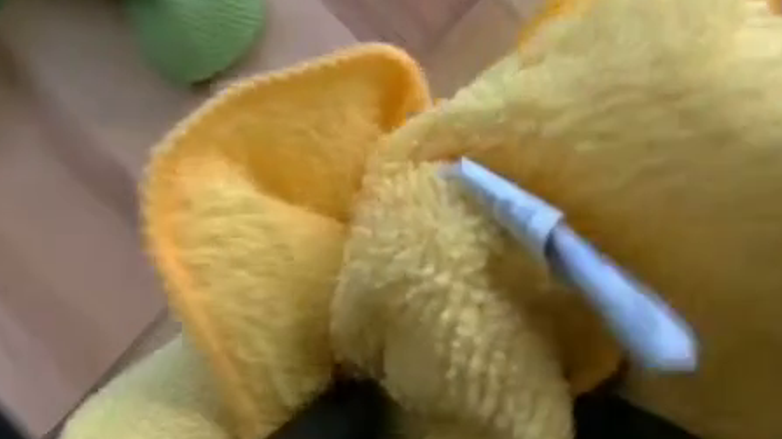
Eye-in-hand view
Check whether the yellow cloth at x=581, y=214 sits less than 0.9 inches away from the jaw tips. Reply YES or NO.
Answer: NO.
